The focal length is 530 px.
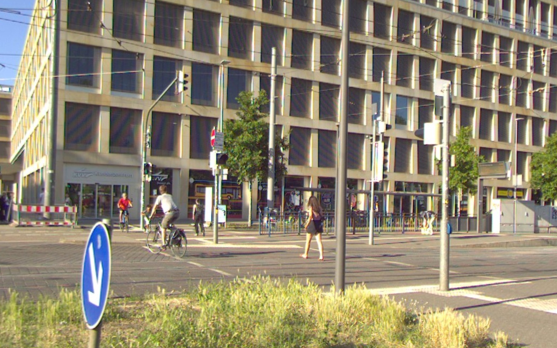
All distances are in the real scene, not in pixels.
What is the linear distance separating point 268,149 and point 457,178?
16.8m

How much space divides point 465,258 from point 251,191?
26.5m

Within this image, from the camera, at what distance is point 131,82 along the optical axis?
3633cm

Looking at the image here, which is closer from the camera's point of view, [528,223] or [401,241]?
[401,241]

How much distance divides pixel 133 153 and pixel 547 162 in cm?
3540

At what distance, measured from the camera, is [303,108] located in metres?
43.0

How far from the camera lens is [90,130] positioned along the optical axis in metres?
34.9

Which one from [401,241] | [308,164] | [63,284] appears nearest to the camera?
[63,284]

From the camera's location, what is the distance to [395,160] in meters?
47.6

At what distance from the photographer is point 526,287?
9.22m

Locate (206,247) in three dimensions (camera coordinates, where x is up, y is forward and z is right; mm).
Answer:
(-2197, 16224, -2201)

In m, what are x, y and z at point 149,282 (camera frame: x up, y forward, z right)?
(-1.86, 9.32, -2.28)

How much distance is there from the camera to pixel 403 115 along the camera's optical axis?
4817 centimetres

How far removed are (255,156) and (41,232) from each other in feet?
42.8

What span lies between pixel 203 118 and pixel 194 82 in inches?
102

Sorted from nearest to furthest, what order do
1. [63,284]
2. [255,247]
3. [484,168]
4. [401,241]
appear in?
1. [63,284]
2. [255,247]
3. [401,241]
4. [484,168]

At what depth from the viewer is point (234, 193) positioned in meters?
39.8

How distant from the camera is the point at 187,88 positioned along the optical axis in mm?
37913

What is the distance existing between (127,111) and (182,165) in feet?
16.6

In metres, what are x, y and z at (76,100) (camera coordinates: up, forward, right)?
(4.52, 34.22, -12.98)

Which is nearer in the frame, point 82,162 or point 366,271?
point 366,271

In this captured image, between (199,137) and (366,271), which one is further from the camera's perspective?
(199,137)

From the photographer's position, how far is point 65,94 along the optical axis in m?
33.9
